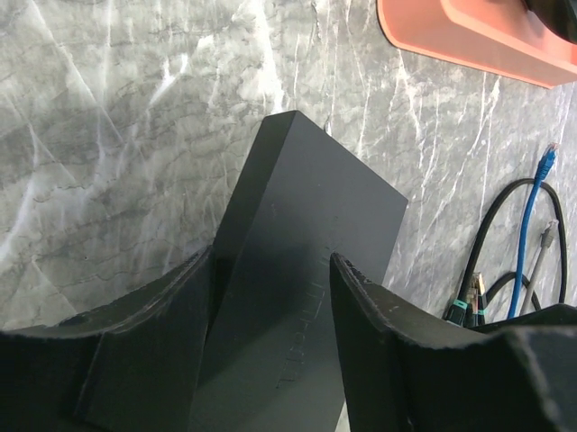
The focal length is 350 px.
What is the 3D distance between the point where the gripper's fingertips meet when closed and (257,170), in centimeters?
4.0

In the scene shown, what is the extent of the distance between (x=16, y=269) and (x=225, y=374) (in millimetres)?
84

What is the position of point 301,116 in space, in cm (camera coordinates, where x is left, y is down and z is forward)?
(-0.6, -4.5, 15.5)

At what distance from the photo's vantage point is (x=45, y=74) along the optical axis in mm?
118

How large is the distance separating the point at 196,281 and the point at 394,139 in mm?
177

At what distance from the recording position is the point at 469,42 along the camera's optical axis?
24.0 cm

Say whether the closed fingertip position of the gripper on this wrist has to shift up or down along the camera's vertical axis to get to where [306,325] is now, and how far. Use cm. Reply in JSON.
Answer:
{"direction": "down", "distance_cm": 3.3}

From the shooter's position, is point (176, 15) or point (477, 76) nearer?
point (176, 15)

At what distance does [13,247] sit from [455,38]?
0.264 m

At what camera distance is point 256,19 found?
16.5cm

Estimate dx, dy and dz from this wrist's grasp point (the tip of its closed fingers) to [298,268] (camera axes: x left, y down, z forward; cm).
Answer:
(-1.1, 0.5, 1.2)

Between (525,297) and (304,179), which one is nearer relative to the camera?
(304,179)

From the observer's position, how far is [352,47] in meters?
0.207

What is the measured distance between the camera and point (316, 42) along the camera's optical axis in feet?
0.622

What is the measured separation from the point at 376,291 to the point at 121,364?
66 mm

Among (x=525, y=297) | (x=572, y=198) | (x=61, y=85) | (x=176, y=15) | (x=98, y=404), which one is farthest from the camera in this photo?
(x=572, y=198)

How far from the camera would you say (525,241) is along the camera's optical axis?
0.404m

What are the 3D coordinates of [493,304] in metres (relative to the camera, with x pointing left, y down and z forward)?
(-0.222, 0.093, 0.376)

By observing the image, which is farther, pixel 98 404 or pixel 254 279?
pixel 254 279

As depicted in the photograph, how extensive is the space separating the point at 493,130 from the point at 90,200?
351 mm

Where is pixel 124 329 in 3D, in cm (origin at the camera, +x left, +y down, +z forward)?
(3.2, 2.2, 6.8)

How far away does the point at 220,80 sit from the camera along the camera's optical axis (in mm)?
157

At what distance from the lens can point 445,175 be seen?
288 mm

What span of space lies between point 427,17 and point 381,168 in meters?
0.092

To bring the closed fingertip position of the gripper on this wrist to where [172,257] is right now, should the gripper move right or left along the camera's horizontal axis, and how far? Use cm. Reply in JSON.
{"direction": "left", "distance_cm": 4.3}

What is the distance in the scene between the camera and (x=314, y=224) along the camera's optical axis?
0.164 m

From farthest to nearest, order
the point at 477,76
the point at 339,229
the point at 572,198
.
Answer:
the point at 572,198
the point at 477,76
the point at 339,229
